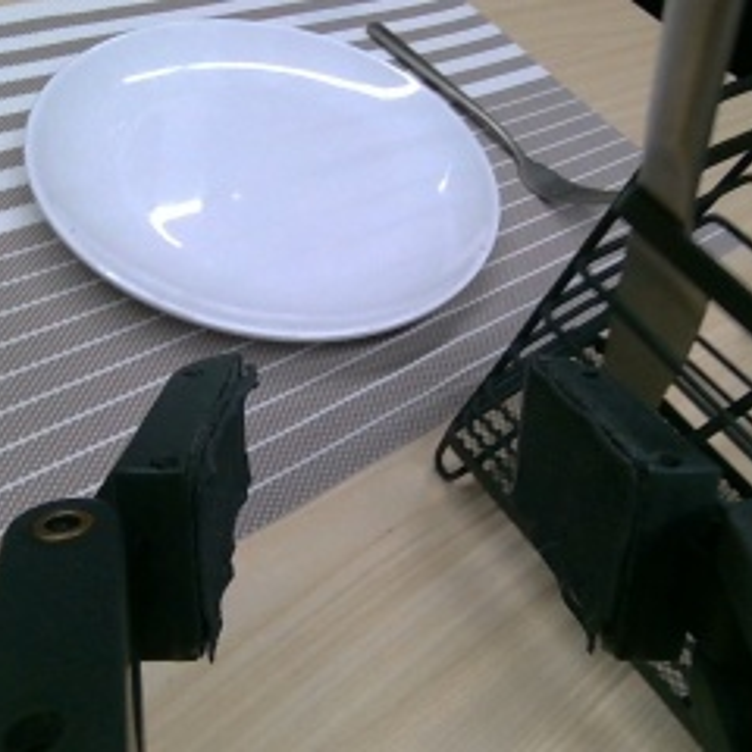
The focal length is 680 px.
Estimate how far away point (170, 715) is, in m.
0.181
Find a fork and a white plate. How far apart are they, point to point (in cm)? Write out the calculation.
Fork: pixel (546, 183), depth ≈ 34.2 cm
White plate: pixel (261, 180), depth ≈ 30.0 cm
Offset across the image ≈ 14.0 cm
Depth offset = 34.2 - 30.0 = 4.2 cm
Straight-line distance = √(offset across the image² + depth offset²) = √(14.0² + 4.2²) = 14.6 cm
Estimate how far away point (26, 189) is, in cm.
27.6
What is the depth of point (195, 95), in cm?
32.2
